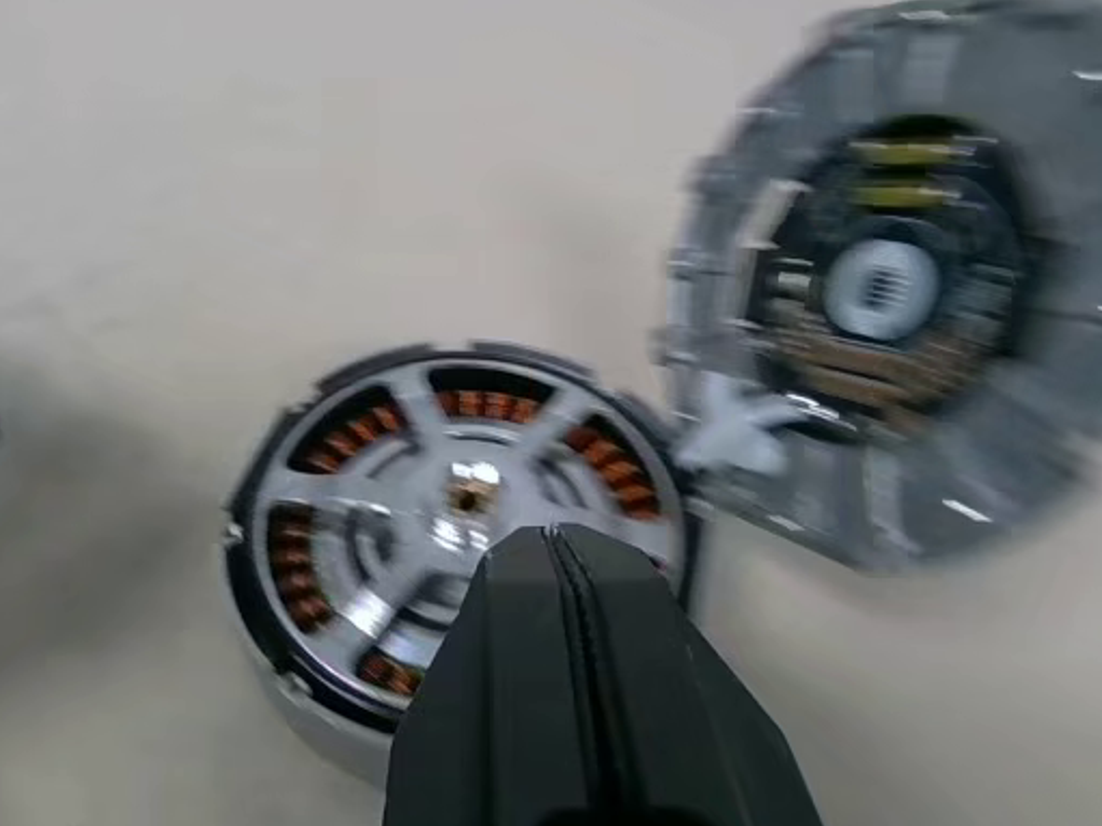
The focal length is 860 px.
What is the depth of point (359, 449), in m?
0.160
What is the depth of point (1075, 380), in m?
0.107
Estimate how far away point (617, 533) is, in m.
0.148
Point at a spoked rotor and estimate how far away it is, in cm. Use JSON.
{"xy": [464, 488], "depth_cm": 14.6}
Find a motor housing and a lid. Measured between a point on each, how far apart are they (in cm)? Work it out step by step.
Motor housing: at (458, 553), depth ~ 14.1 cm
Lid: at (926, 285), depth ~ 12.5 cm
Gap in the image plane ~ 8.0 cm
Depth gap = 14.1 - 12.5 = 1.6 cm
Total distance = sqrt(gap in the image plane**2 + depth gap**2) = sqrt(8.0**2 + 1.6**2) = 8.2 cm
